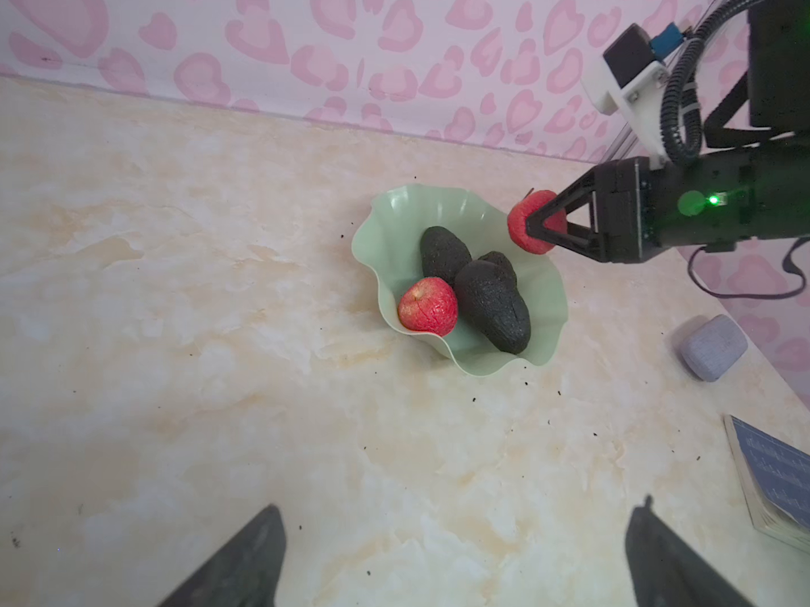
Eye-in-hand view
- L/R of the green fruit bowl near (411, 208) w.r.t. gripper: left
- range to the red fruit near (426, 305) from gripper tips (centimetres): 26
- approach-axis distance from the fingertips to the green fruit bowl (centimetres): 36
